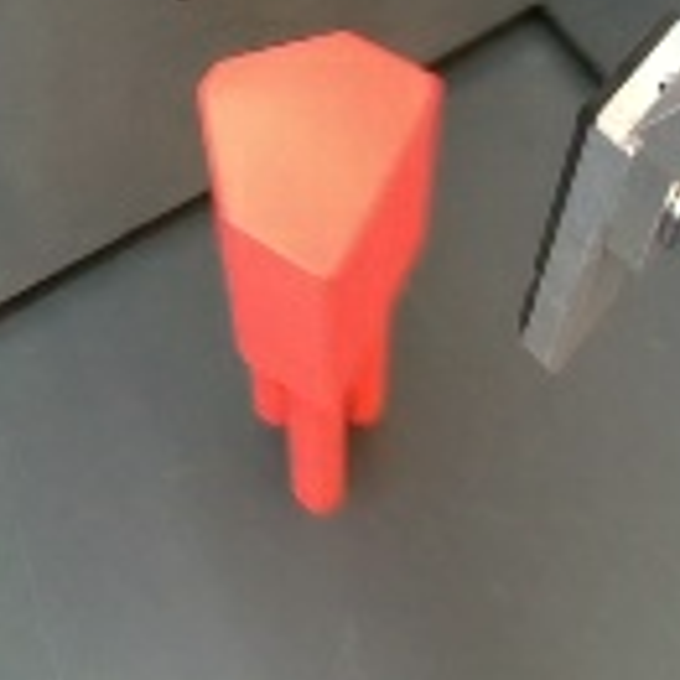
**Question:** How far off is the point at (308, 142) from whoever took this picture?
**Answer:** Approximately 18.1 cm.

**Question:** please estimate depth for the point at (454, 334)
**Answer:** It's roughly 28.2 cm from the lens.

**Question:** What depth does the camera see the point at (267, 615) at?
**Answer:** It's roughly 24.0 cm from the lens.

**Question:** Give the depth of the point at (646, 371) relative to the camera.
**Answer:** Depth: 27.6 cm.

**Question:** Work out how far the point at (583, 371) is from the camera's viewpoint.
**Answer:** The point at (583, 371) sits about 27.6 cm away.

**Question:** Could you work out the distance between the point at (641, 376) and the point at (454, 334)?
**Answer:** Roughly 6.3 cm.

